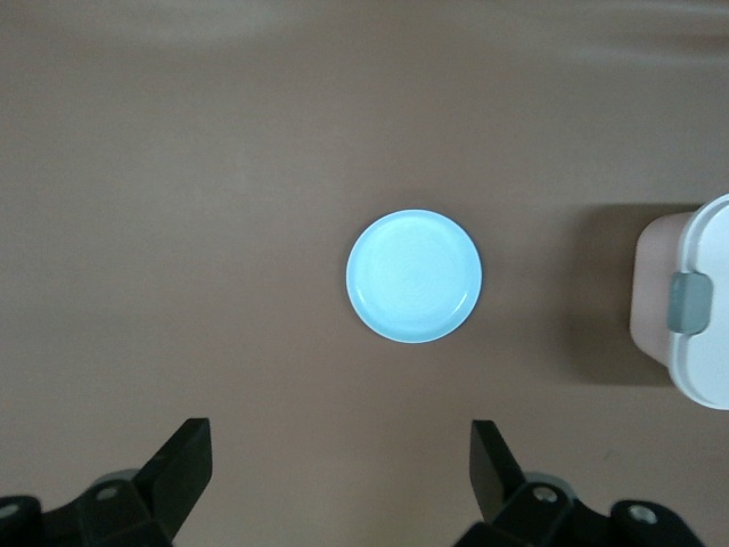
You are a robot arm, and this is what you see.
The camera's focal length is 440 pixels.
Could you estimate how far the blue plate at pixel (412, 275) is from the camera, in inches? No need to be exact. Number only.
25
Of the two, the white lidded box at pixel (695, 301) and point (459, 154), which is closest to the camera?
white lidded box at pixel (695, 301)
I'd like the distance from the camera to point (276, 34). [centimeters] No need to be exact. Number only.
60
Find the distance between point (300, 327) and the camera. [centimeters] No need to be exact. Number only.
65
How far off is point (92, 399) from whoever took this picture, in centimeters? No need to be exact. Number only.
68
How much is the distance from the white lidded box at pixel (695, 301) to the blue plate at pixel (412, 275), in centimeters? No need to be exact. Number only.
33
